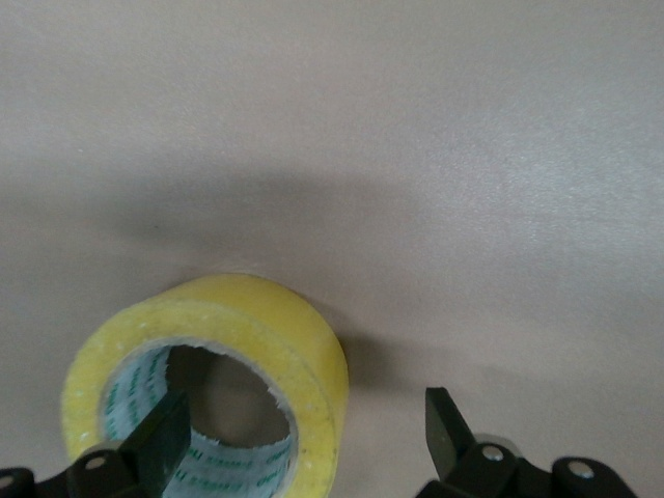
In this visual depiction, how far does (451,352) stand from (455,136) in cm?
9.2

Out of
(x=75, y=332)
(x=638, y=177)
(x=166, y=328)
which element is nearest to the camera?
(x=166, y=328)

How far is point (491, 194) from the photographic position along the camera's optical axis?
0.543 ft

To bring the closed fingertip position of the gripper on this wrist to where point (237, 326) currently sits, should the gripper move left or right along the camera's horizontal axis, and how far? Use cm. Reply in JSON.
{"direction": "left", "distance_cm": 2.2}

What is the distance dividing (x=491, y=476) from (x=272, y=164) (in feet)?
0.448

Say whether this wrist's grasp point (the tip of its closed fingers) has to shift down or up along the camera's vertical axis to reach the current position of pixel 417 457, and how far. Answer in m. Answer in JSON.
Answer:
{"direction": "down", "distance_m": 0.034}

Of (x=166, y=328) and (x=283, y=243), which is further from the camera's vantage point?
(x=283, y=243)

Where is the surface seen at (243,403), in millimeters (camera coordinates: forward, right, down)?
(192, -44, 73)

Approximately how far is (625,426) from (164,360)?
0.672 ft

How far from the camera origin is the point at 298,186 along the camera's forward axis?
0.570 feet

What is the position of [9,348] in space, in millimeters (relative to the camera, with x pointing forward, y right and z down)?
(200, -163, 49)

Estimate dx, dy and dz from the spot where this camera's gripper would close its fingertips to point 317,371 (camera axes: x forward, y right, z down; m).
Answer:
(-0.023, 0.005, -0.017)

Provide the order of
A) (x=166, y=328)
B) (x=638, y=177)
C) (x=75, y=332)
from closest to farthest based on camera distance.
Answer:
(x=166, y=328), (x=638, y=177), (x=75, y=332)

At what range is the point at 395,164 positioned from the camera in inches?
6.61

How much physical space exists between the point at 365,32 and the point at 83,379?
0.170 m

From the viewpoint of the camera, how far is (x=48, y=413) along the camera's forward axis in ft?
0.655

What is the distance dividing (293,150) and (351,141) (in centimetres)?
2.5

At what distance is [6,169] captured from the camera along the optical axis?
0.616ft

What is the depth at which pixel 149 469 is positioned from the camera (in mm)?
117

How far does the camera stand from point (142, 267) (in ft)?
0.612

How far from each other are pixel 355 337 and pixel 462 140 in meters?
0.096

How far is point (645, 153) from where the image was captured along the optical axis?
0.509 feet

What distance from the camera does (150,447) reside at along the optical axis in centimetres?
11.8

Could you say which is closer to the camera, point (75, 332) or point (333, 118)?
point (333, 118)

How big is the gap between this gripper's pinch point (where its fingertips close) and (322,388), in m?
0.031

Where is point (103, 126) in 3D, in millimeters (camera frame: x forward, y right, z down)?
(180, -104, -56)
